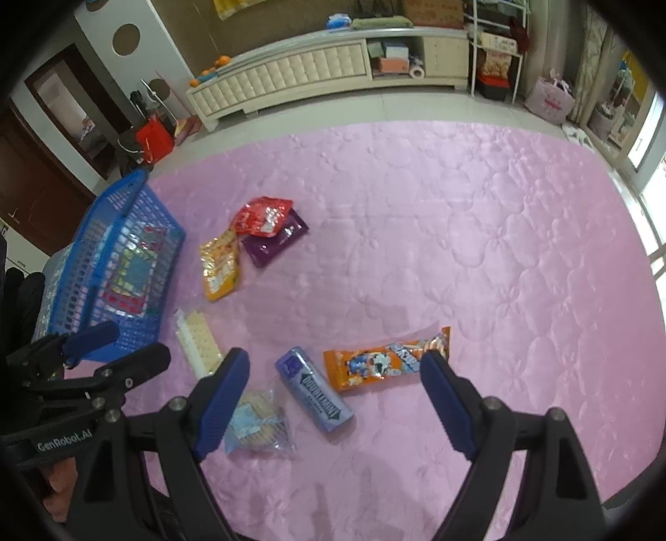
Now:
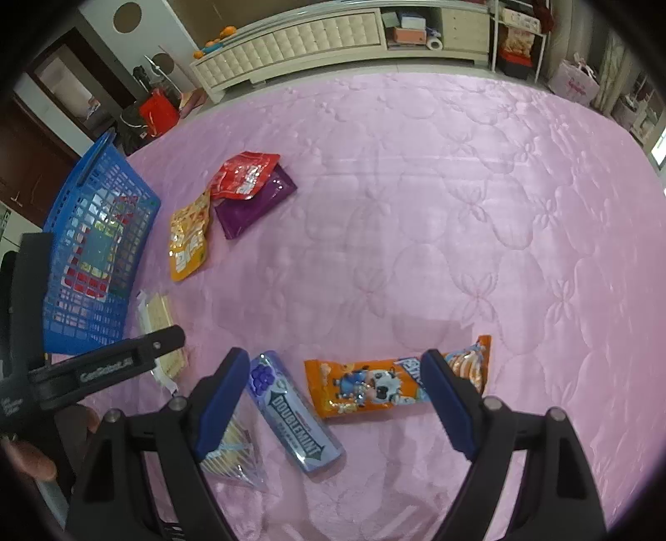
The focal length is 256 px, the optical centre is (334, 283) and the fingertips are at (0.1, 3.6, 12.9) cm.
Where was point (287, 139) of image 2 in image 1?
[296, 186]
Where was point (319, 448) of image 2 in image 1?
[337, 411]
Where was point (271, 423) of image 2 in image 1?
[302, 396]
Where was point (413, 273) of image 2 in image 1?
[396, 289]
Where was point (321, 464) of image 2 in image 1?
[339, 423]
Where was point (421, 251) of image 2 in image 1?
[401, 274]
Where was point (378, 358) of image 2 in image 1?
[375, 345]
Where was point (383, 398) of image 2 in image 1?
[379, 371]
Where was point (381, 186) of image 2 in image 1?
[371, 226]
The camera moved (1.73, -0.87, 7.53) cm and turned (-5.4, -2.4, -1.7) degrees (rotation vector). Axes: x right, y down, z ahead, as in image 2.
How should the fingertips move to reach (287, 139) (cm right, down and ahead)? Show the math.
Same point in image 1: (296, 186)
Lens distortion: too large to triangulate
Depth by eye ~ 24.4 cm
Right of the camera ~ -5.1 cm
Down from the camera ~ -15.7 cm
Offset = (right, down, depth) - fingertips = (-5.1, -15.7, 24.4) - (0.1, 3.6, 12.9) = (-5.2, -19.3, 11.5) cm
Would the fingertips close on that exact spot? no
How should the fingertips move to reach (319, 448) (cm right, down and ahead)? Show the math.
Same point in image 1: (337, 411)
Lens distortion: too large to triangulate
Depth by eye ~ 12.3 cm
Right of the camera ~ -0.8 cm
Down from the camera ~ 9.4 cm
Offset = (right, down, depth) - fingertips = (-0.8, 9.4, 12.3) - (0.1, 3.6, 12.9) = (-0.9, 5.8, -0.6) cm
Would the fingertips close on that exact spot? no
